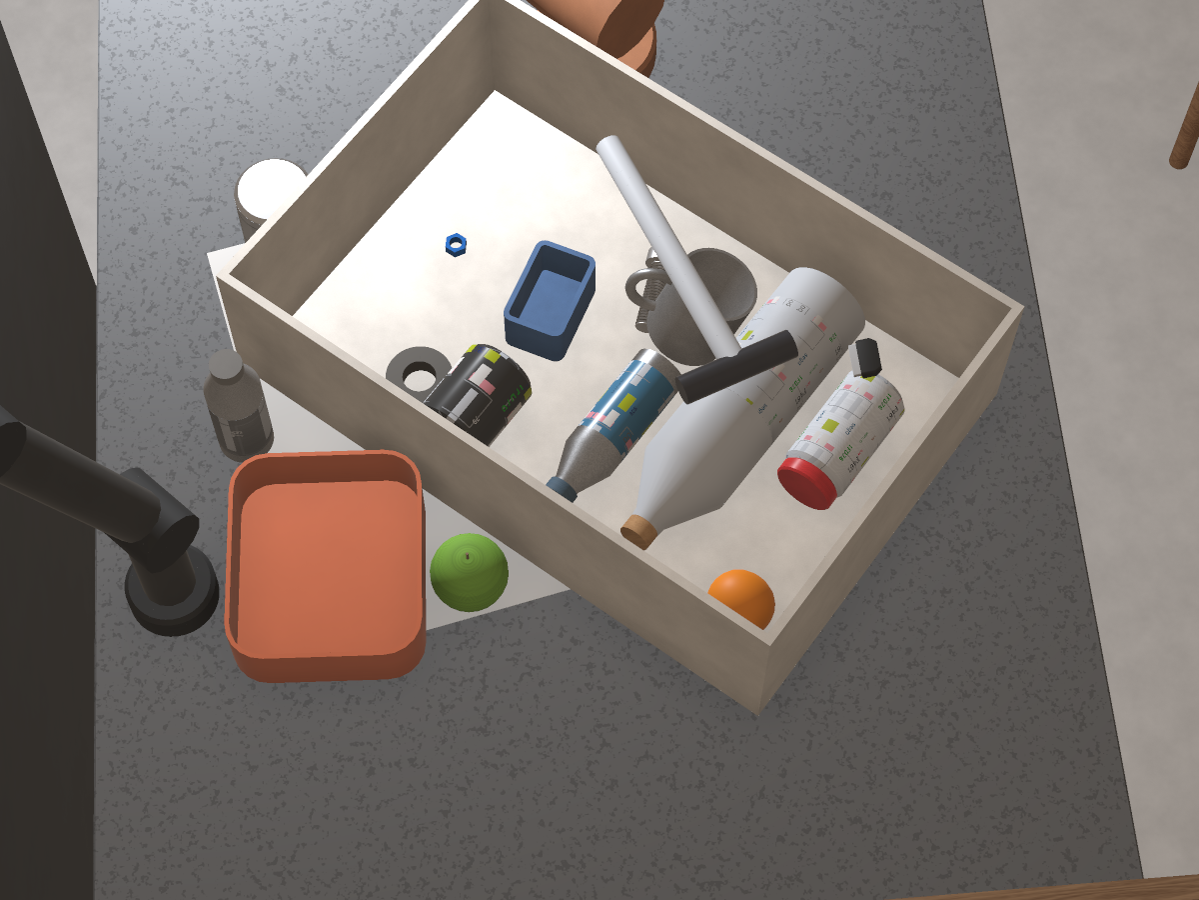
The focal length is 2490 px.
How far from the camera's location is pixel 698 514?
2253mm

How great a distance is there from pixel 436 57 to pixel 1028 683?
0.798 m

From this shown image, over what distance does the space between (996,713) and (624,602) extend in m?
0.347

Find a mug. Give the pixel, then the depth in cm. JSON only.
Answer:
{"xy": [674, 314], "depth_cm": 231.1}

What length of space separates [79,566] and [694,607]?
1047 millimetres

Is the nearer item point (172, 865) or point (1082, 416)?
point (172, 865)

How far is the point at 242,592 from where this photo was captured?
2274 millimetres

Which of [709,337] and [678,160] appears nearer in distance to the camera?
[709,337]

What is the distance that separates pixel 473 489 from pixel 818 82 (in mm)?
600

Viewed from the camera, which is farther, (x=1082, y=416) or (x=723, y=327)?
(x=1082, y=416)

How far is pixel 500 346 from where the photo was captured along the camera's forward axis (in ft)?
7.829

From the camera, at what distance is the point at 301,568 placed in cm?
228.5

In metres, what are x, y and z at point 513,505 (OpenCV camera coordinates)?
(-0.076, 0.049, 2.203)

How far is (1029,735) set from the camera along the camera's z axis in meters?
2.220

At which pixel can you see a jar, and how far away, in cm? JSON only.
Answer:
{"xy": [840, 440], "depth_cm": 227.3}

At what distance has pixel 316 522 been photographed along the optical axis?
2.305 meters

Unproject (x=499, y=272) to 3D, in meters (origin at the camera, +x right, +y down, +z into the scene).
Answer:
(-0.098, -0.172, 2.422)

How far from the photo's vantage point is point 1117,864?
2168 mm

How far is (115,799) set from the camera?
7.191ft
